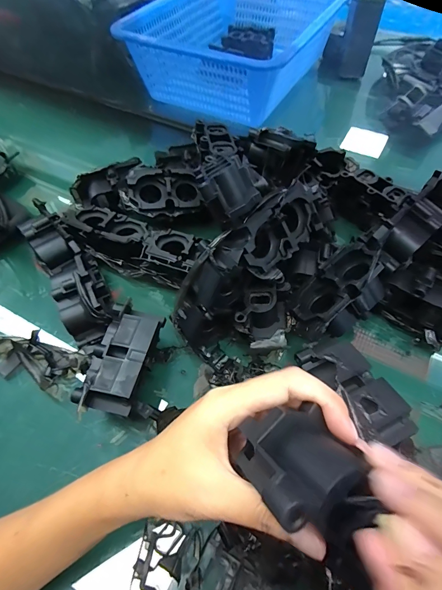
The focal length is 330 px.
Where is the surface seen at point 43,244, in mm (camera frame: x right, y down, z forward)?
(-206, -58, 390)

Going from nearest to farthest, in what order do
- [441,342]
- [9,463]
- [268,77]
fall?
[9,463]
[441,342]
[268,77]

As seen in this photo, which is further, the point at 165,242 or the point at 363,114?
the point at 363,114

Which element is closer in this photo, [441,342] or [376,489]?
[376,489]

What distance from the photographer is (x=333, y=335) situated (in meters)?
0.320

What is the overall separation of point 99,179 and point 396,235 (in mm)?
371

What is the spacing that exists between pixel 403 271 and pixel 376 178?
15.3cm

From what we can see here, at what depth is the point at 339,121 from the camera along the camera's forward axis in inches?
29.70

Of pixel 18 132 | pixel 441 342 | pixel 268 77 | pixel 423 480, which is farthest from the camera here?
pixel 18 132

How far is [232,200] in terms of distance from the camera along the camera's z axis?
0.308 metres

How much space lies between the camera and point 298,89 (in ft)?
2.209

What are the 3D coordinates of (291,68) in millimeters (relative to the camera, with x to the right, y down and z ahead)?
(117, -373, 547)

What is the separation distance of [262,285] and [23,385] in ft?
0.861

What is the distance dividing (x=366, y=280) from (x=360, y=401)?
4.34 inches

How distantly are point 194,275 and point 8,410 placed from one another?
0.224m

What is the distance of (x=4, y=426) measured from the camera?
1.029 feet

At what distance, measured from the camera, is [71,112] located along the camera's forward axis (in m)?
0.747

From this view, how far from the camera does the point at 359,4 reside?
1.884 feet

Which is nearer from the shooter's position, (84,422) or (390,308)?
(84,422)

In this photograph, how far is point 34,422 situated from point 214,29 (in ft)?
2.722

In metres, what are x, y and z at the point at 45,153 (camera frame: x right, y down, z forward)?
(-0.595, -0.479, 1.143)

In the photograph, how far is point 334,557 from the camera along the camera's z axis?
0.128 meters

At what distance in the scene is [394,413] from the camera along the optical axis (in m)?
0.243
